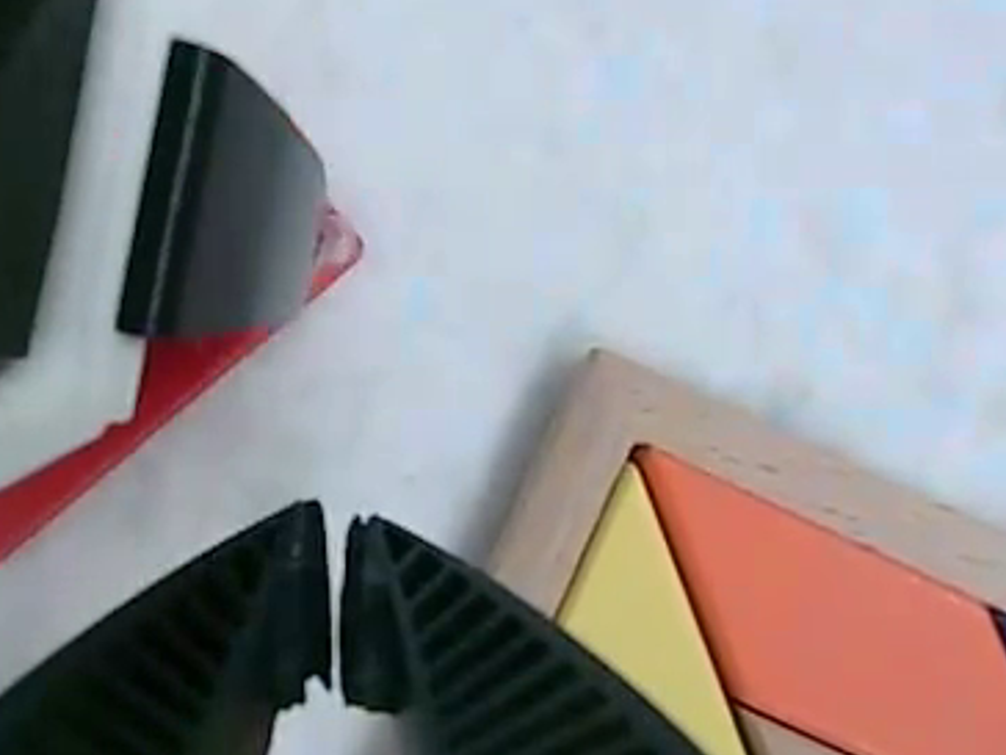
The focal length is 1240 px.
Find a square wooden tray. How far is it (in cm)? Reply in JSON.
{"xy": [548, 490], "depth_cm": 17.2}
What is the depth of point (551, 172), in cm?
18.4
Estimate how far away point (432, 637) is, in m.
0.109
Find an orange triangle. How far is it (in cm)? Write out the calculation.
Position in the image: (855, 629)
Endpoints: (823, 743), (904, 568)
Apparent size = √((904 − 823)² + (743 − 568)²) = 193 px
Actual size ≈ 2.6 cm
Distance from the camera = focal length × actual size ÷ apparent size = 1240 × 2.6 ÷ 193 = 16.7 cm
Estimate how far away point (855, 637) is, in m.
0.169
